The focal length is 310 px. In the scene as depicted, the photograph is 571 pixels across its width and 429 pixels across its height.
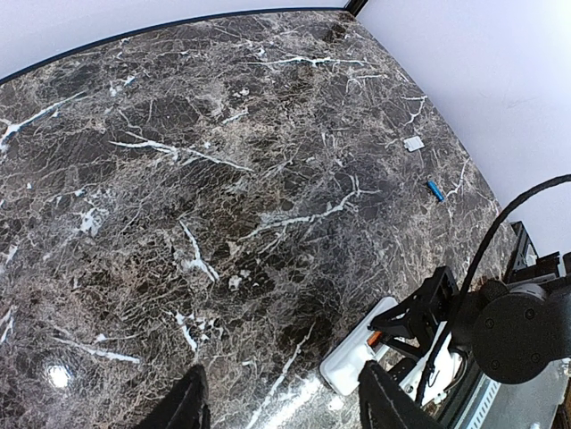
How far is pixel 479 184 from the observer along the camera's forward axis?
0.58 meters

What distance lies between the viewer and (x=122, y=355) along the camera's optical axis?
234 millimetres

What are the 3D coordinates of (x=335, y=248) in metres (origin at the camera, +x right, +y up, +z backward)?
(0.069, -0.040, -0.364)

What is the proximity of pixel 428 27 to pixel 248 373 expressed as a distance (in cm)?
79.6

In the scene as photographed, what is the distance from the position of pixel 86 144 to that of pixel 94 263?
13.4cm

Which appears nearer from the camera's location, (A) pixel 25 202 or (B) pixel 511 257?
(A) pixel 25 202

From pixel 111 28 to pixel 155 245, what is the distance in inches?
13.46

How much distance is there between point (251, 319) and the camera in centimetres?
29.4

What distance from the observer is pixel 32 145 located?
0.26m

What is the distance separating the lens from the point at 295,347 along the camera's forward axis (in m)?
0.30

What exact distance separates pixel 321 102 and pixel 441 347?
380 millimetres

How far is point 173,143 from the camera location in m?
0.33

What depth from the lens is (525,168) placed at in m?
0.56

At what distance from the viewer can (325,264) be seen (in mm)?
350

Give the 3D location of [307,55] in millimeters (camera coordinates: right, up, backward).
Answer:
(52, 281, -488)

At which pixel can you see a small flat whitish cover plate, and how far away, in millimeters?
(413, 144), 512 millimeters

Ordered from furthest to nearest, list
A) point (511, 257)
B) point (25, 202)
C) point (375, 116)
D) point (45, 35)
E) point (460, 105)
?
1. point (460, 105)
2. point (511, 257)
3. point (375, 116)
4. point (45, 35)
5. point (25, 202)

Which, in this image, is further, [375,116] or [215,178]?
[375,116]
